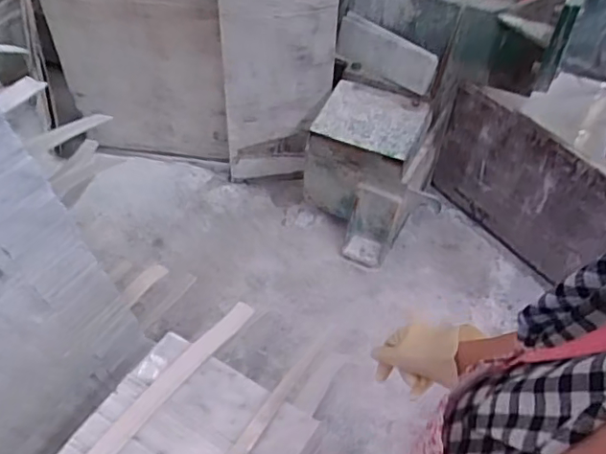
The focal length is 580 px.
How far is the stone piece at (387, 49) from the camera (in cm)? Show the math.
Endpoints: (339, 32), (433, 80)
Actual size ≈ 29.6 cm
Size in the image = √((433 − 339)² + (80 − 32)²) = 106 px
Depth = focal length × actual size ÷ size in the image = 580 × 29.6 ÷ 106 = 162.0 cm
